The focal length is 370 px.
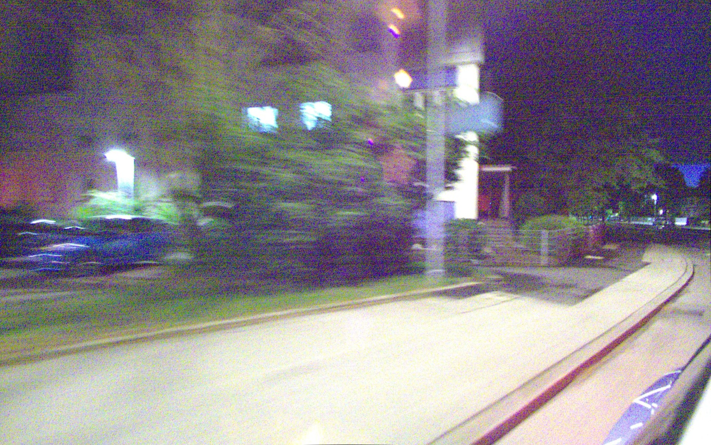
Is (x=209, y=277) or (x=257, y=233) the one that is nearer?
(x=257, y=233)

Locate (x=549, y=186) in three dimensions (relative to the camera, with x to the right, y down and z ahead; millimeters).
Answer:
(11668, -1786, 21538)

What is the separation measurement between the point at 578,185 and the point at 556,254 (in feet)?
31.6

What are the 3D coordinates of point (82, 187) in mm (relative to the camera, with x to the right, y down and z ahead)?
(-15665, -1703, 21497)

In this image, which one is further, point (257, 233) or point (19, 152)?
point (19, 152)

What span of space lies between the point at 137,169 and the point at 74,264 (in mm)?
12416

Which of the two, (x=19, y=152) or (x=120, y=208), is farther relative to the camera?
(x=19, y=152)

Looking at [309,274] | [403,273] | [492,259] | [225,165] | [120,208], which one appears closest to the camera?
[225,165]

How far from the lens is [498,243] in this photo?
58.8ft

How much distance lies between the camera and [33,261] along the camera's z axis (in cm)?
901

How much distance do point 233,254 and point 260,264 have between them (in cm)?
54

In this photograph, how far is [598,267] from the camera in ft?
35.2

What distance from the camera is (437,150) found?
7.51m

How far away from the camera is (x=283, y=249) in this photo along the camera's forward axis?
619 centimetres

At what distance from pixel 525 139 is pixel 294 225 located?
820 inches

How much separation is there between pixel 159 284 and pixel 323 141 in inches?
168

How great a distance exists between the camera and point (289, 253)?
20.7ft

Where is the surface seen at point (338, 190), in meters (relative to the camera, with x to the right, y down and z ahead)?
(-0.25, -0.53, 7.40)

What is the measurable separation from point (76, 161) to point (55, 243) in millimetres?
15612

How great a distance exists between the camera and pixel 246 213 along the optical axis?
6.21m

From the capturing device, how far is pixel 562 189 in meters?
24.4

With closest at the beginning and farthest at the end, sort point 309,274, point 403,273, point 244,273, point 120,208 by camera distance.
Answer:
point 244,273 → point 309,274 → point 403,273 → point 120,208

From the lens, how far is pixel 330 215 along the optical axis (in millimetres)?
6744
